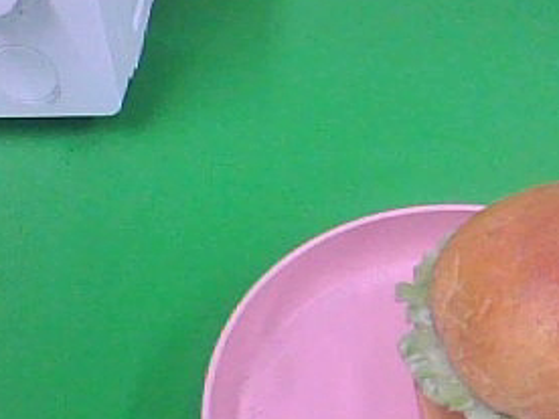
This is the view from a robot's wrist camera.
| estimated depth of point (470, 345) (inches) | 13.5 |
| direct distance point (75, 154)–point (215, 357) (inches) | 7.0 |
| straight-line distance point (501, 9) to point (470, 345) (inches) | 12.6 |
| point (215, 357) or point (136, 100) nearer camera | point (215, 357) |
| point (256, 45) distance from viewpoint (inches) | 23.5 |
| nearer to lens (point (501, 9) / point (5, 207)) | point (5, 207) |
